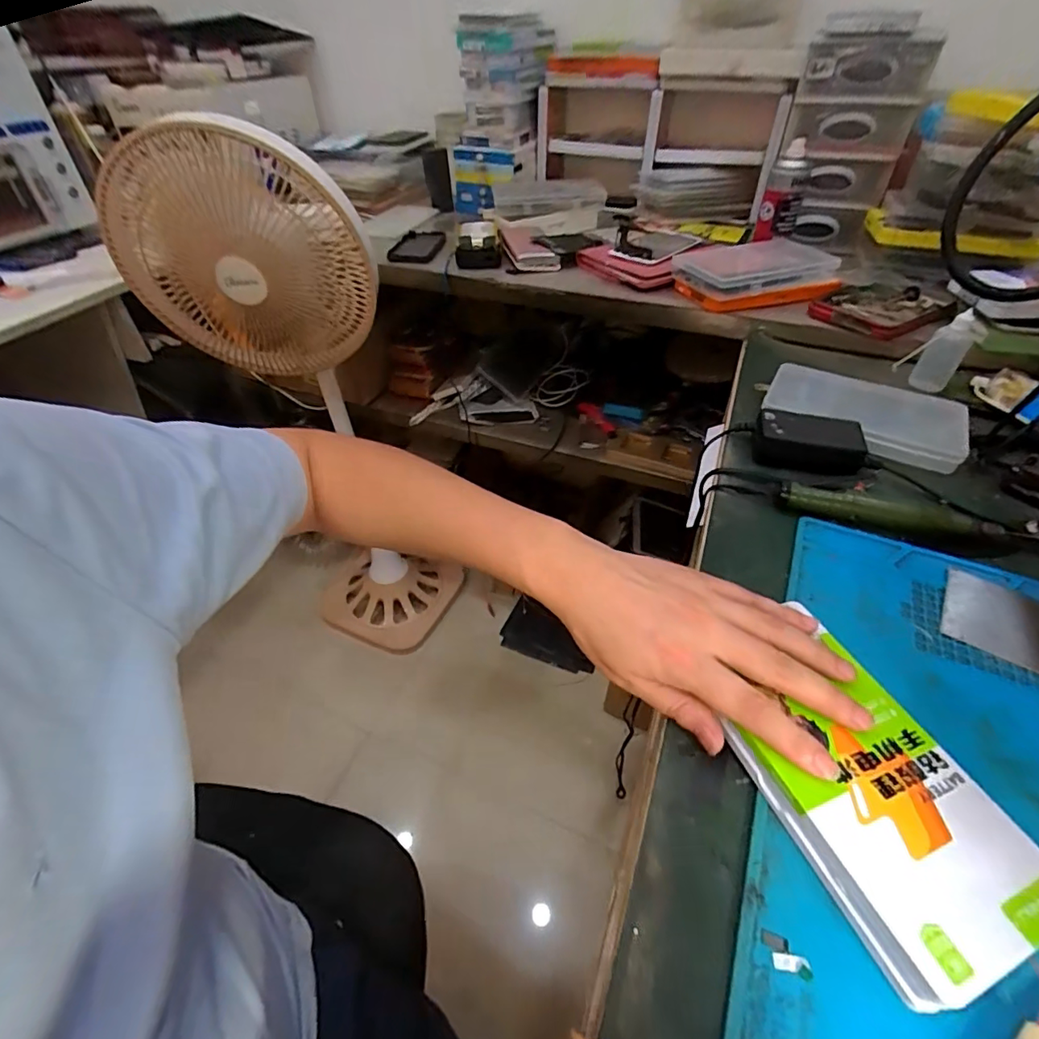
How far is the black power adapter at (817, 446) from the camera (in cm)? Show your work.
Edge pixels: (752, 435), (868, 452)
Physical size ≈ 10.5 cm
Apparent size = sqrt((868 - 752)^2 + (452 - 435)^2) = 117 px
Focal length ≈ 520 px
Depth = focal length * physical size / apparent size = 520 * 10.5 / 117 = 46.7 cm
